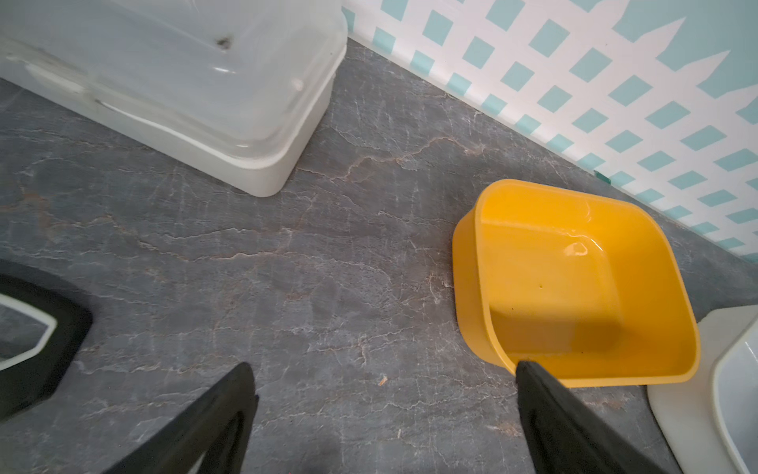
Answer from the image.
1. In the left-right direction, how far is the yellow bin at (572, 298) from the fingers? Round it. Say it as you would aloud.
Right: twenty-three centimetres
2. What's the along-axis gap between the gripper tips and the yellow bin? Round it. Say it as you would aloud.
Eighteen centimetres
